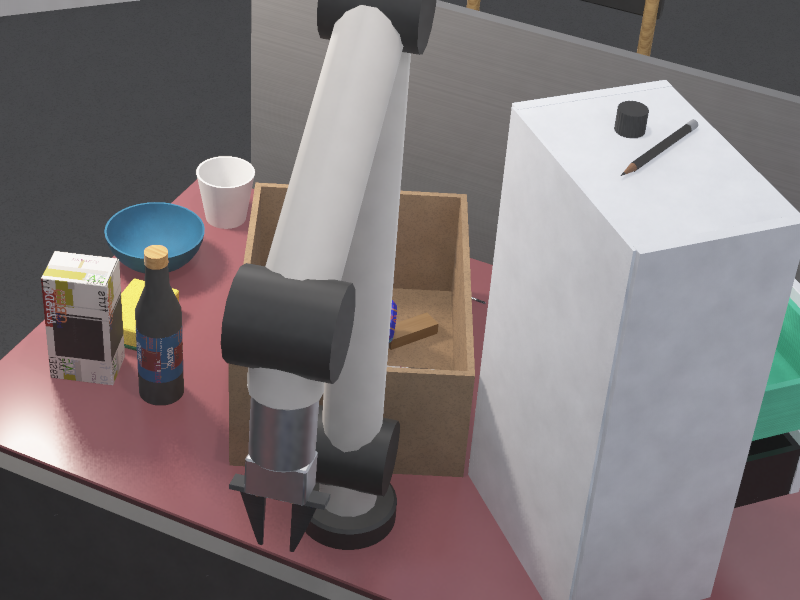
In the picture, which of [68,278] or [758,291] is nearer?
[758,291]

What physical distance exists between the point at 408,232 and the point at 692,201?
29.57 inches

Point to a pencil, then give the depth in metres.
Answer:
[661, 147], 1.635 metres

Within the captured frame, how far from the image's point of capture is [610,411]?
161.5cm

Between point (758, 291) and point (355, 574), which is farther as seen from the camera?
point (355, 574)

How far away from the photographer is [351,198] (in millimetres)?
1444

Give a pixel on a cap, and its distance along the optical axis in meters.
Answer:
(631, 119), 1.649 meters

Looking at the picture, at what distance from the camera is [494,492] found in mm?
1954

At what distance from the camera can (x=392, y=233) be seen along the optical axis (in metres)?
1.683

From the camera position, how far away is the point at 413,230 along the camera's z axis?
2269mm

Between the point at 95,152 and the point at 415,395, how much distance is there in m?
2.123

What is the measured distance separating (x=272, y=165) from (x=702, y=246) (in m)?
1.312

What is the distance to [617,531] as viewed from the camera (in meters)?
1.741

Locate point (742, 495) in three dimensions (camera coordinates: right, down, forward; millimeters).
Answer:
(397, 227, 1830)

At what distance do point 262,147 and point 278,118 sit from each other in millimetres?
73

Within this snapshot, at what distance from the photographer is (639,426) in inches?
64.85

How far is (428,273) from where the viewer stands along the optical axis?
231.5cm

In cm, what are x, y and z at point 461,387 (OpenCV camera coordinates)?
(7.5, 10.7, 193.4)

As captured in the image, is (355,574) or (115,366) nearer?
(355,574)
